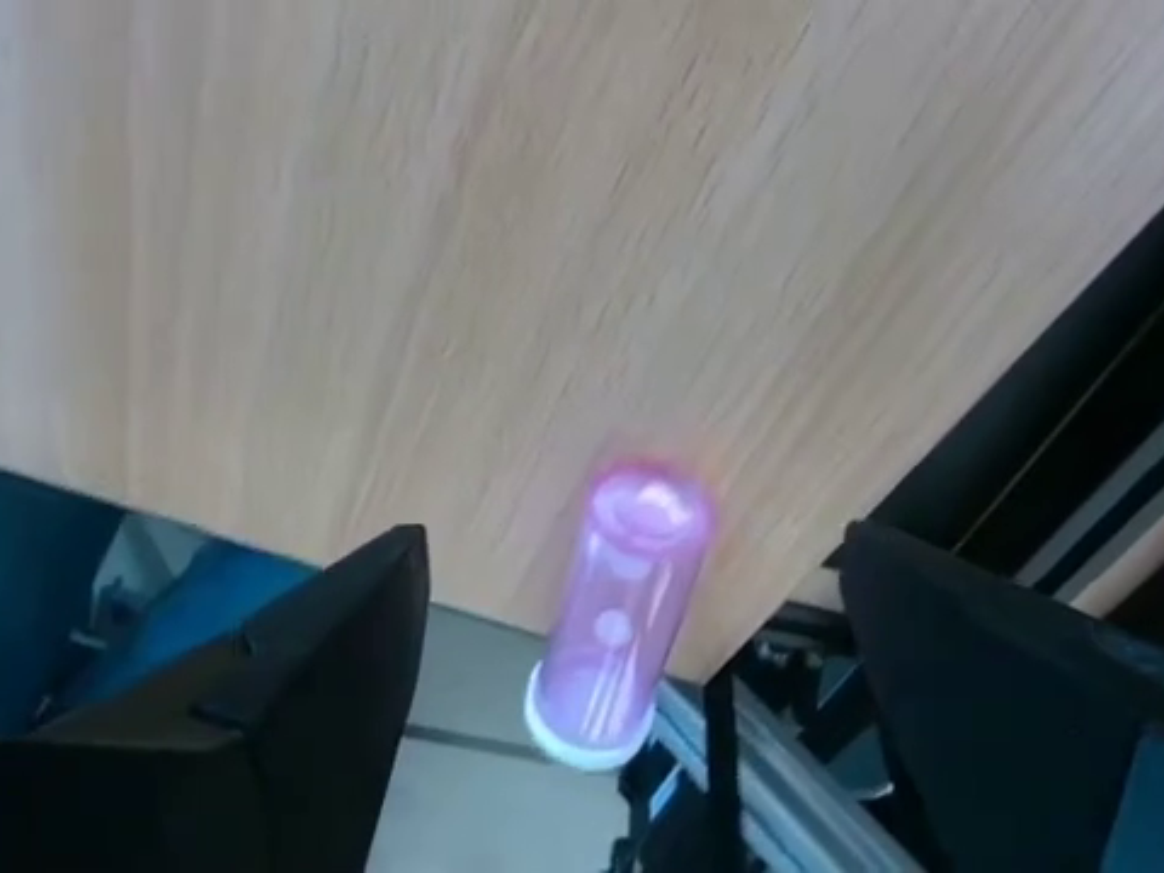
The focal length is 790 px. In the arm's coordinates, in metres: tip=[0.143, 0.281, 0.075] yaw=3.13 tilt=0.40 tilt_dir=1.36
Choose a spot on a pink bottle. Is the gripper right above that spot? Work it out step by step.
Pink bottle: at (646, 532)
Spot straight below the gripper: (660, 410)
Error right in the image ≈ -0.001 m
Error up in the image ≈ -0.020 m
Image right, in the arm's axes = (cos(yaw), sin(yaw)) = (cos(3.13), sin(3.13)) = (-1.000, 0.012)
Image up, in the arm's axes = (-sin(yaw), cos(yaw)) = (-0.012, -1.000)
Move = error right · image right + error up · image up = -0.001 · (-1.000, 0.012) + (-0.020) · (-0.012, -1.000) = (0.001, 0.020) m
New position = tip + move = (0.143, 0.281) + (0.001, 0.020) = (0.144, 0.301) m
Length of the move = √(0.001² + 0.020²) = 0.02002 m
Lined up (within 0.02 m)? 0.02002 ≥ 0.02, so no
